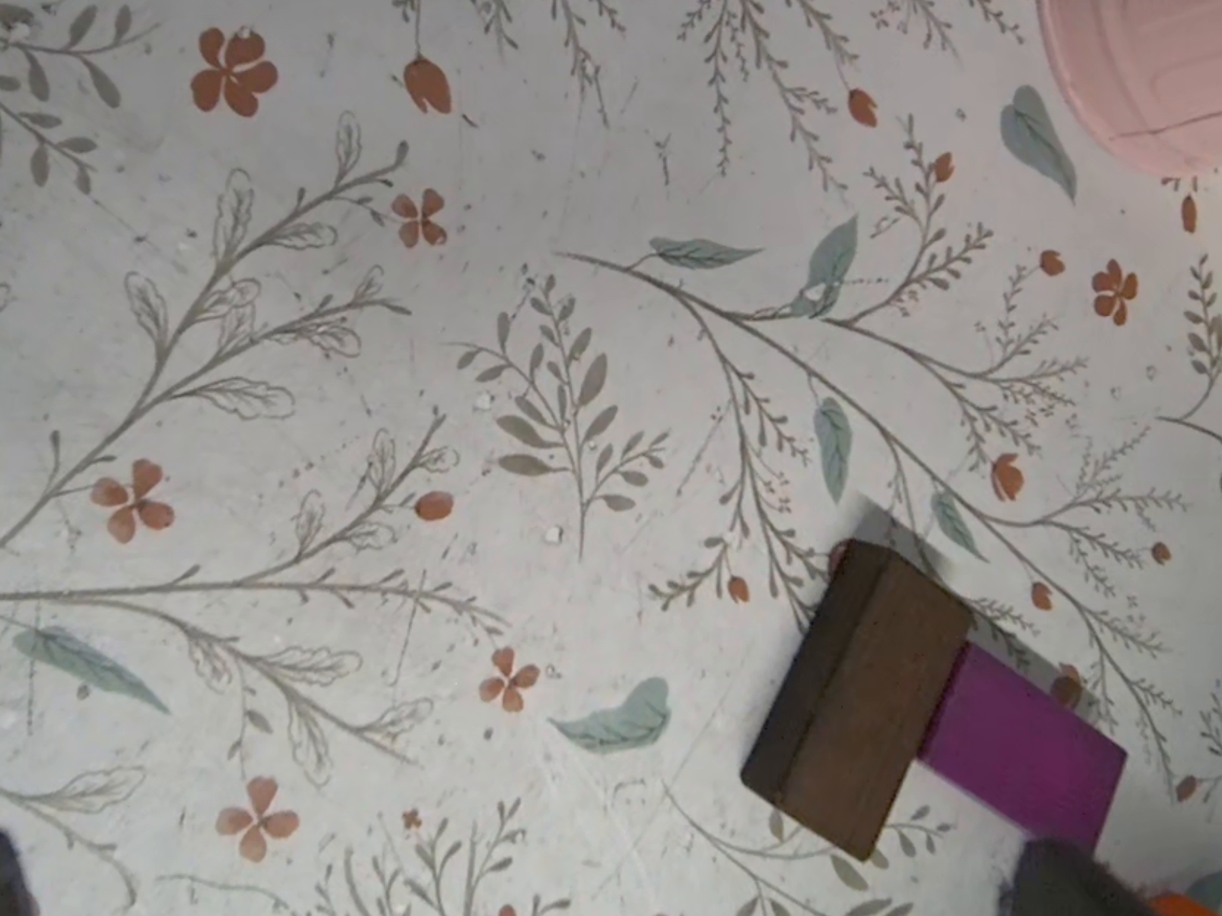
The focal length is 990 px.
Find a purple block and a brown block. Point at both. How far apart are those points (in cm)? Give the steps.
Purple block: pixel (1012, 747), depth ≈ 23.7 cm
Brown block: pixel (865, 685), depth ≈ 22.2 cm
Difference across the image ≈ 4.4 cm
Depth difference = 23.7 - 22.2 = 1.5 cm
Distance = sqrt(difference across the image^2 + depth difference^2) = sqrt(4.4^2 + 1.5^2) = 4.6 cm
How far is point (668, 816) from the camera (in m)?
0.22
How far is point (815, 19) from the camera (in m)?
0.24
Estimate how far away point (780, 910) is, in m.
0.23
